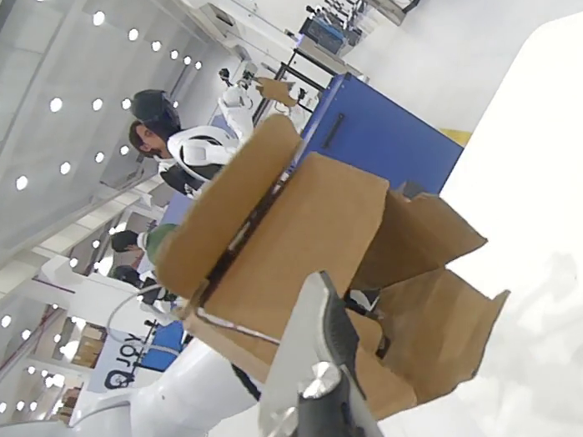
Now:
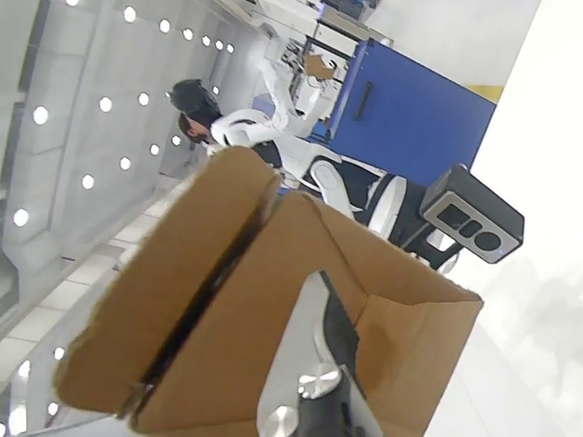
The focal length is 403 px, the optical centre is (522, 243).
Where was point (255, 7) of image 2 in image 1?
[231, 29]
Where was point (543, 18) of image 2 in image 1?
[512, 74]
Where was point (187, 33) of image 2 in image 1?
[155, 45]
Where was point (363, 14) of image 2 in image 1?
[341, 50]
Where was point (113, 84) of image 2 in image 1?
[67, 85]
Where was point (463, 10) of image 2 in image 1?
[439, 59]
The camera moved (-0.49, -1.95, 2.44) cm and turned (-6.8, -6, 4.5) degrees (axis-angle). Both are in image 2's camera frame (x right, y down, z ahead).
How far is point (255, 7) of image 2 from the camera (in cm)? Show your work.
Same point in image 1: (231, 29)
Lens distortion: too large to triangulate
Estimated depth ≈ 497.3 cm
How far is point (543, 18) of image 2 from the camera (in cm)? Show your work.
Same point in image 1: (512, 74)
Lens distortion: small
Corrected for the turn = (512, 74) rotated by (6.8, 6, -4.5) degrees = (539, 14)
Parallax in x = 539 − 543 = -4 px, too small to triangulate
Estimated depth ≈ 67.4 cm
